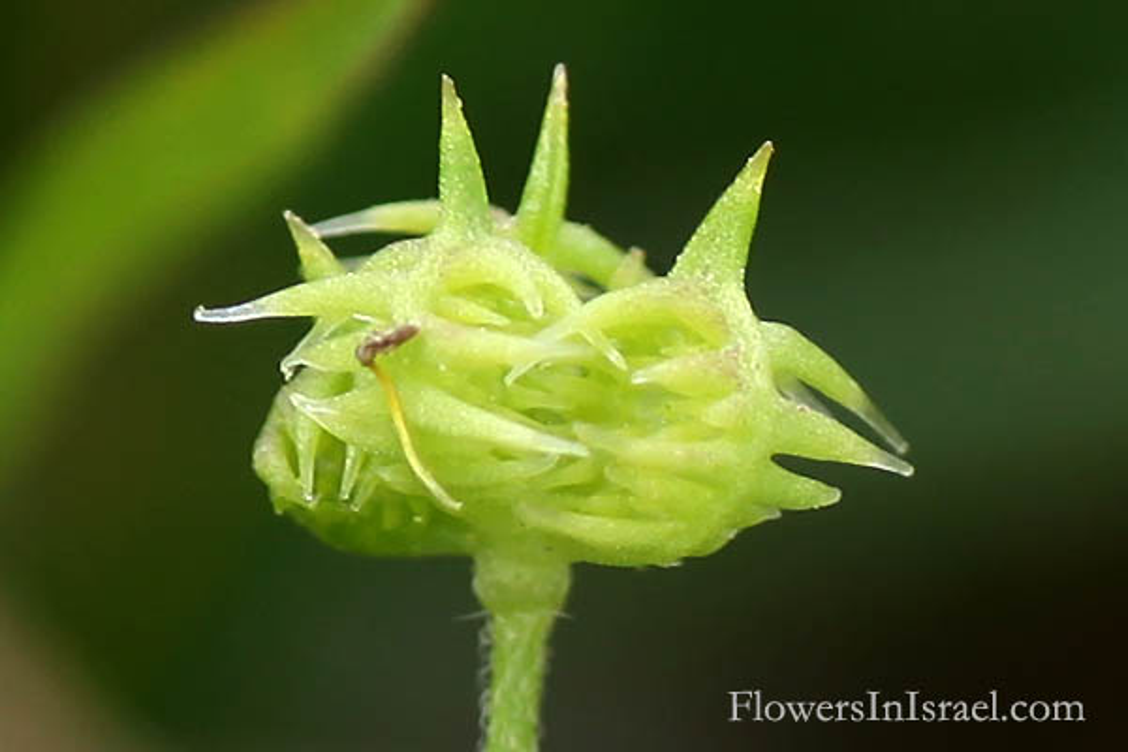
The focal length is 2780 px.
- What's the camera's distance to the green spiny fruit?
- 4.4 centimetres.
- At what distance from the camera does the dried stamen remnant seen at (397,407) appear?
- 4.2 centimetres.
- Using depth, how far is point (337,62) from the dried stamen remnant seen at (397,407)?
- 2.1 centimetres.
- Depth to point (407,508), please.
- 4.6 centimetres.
